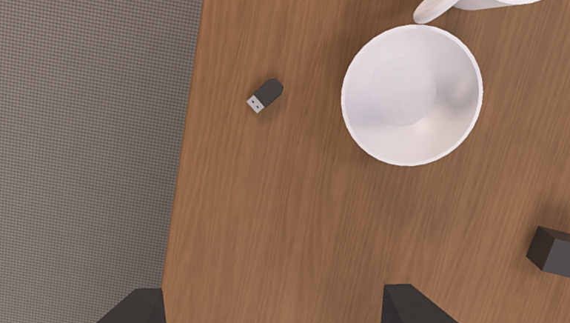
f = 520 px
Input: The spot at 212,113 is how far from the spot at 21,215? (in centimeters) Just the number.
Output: 117.6
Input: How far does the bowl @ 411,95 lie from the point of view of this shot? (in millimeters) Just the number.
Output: 466
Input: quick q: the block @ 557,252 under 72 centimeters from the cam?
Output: Yes
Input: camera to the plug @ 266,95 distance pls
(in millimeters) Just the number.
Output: 459
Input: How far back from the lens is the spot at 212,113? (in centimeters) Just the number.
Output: 47.2
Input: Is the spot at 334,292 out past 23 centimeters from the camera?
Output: Yes
